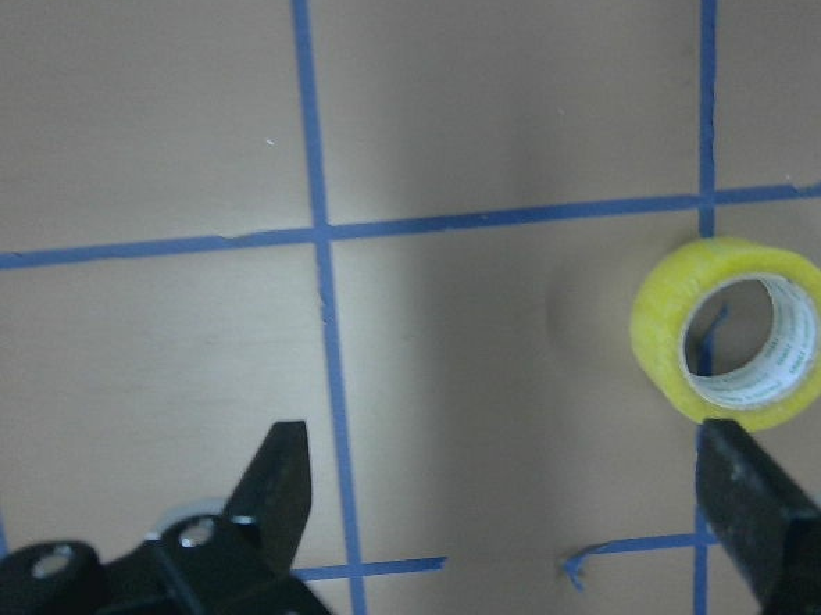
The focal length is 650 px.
required lateral move for the tape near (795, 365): Right.
the tape camera depth: 38.7 centimeters.
